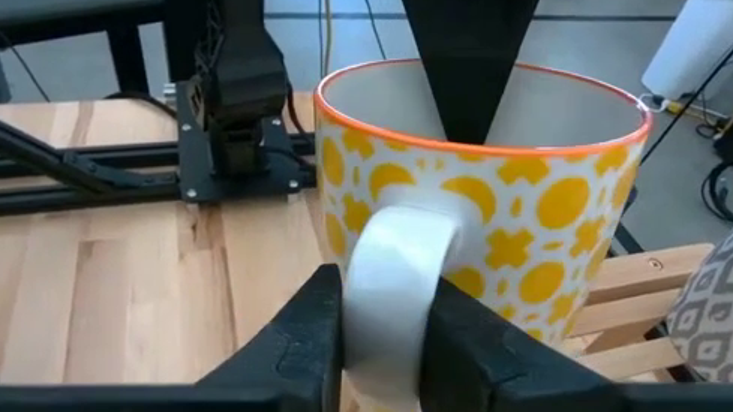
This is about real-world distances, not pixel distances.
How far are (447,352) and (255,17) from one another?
388mm

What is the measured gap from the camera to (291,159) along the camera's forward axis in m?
0.538

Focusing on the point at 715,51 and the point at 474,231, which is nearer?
the point at 474,231

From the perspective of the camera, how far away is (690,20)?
223.6 cm

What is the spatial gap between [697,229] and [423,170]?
6.804ft

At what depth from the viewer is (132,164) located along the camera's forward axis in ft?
1.719

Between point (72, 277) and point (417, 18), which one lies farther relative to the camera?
point (72, 277)

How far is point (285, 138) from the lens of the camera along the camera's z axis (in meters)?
0.557

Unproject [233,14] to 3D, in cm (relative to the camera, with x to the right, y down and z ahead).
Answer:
(-11.1, -16.0, 39.2)

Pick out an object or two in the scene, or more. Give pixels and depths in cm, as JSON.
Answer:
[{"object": "white mug", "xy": [486, 211], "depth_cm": 10.5}]

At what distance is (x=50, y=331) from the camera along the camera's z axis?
0.392 metres

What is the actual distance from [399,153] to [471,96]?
6.2cm

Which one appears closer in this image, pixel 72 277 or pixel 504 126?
pixel 504 126

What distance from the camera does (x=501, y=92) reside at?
0.156 m

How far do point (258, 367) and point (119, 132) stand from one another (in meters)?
0.583

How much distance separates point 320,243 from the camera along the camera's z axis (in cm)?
50.8

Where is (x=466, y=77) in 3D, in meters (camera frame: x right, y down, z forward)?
(0.031, -0.041, 0.154)

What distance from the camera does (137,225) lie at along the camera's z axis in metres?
0.481
